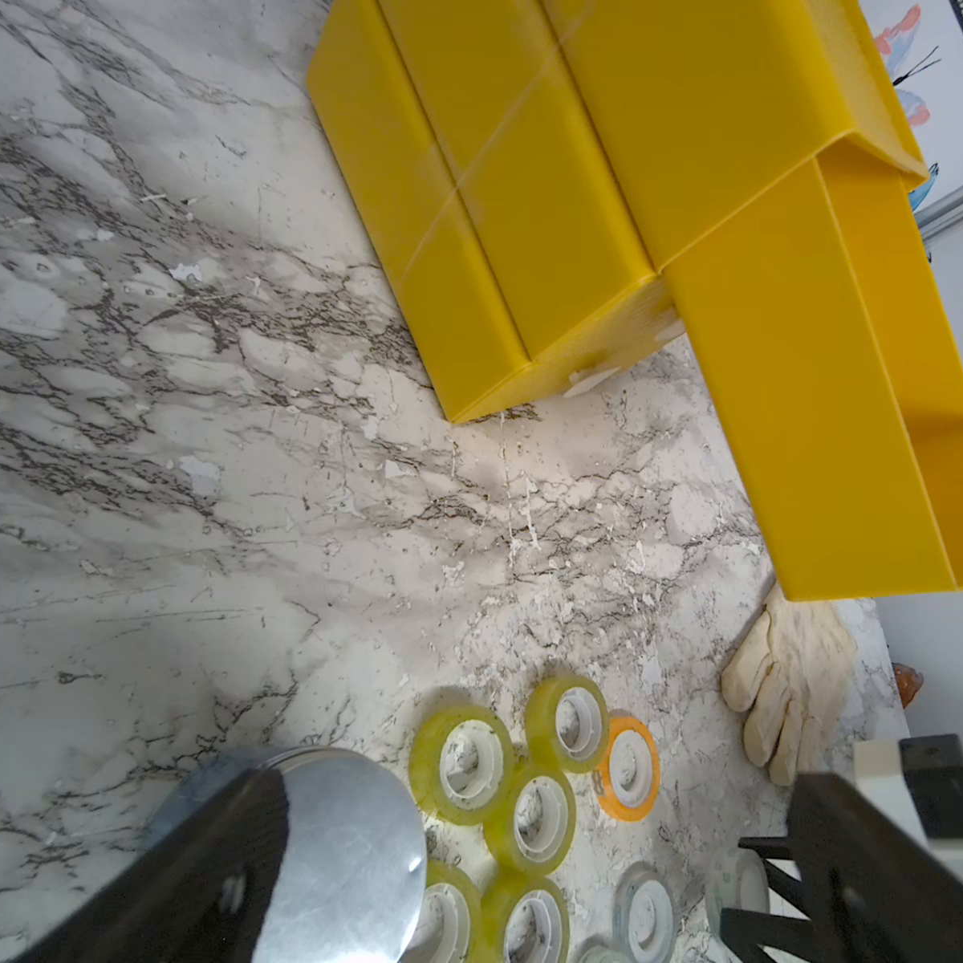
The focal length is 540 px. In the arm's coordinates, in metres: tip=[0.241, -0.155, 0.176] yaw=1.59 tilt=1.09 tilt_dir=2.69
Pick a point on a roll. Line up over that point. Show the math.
Roll: at (462, 750)
Where the gripper would land: (347, 787)
Gap right in the image ~ 0.088 m
Gap up in the image ~ 0.012 m
Image right, in the arm's axes = (cos(yaw), sin(yaw)) = (cos(1.59), sin(1.59)) = (-0.019, 1.000)
Image up, in the arm's axes = (-sin(yaw), cos(yaw)) = (-1.000, -0.019)
Move = gap right * image right + gap up * image up = 0.088 * (-0.019, 1.000) + 0.012 * (-1.000, -0.019) = (-0.014, 0.088) m
New position = tip + move = (0.241, -0.155) + (-0.014, 0.088) = (0.227, -0.067) m
Length of the move = sqrt((-0.014)**2 + 0.088**2) = 0.089 m
Lined up before the move (within 0.02 m)? 0.089 >= 0.02, so no
